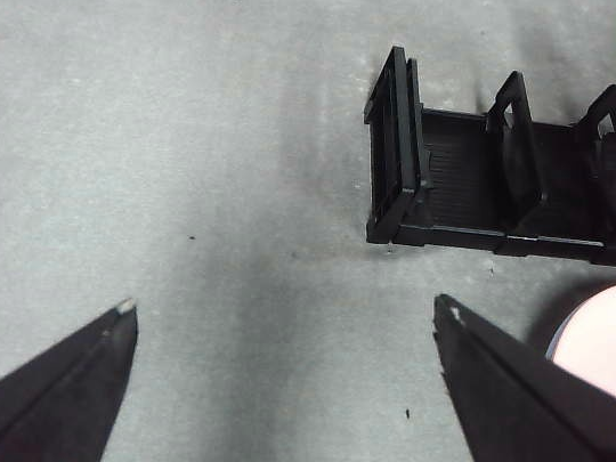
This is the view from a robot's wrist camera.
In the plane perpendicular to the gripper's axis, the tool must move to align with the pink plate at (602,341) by 21.6 cm right and 15.2 cm down.
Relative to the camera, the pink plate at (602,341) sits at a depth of 35.7 cm.
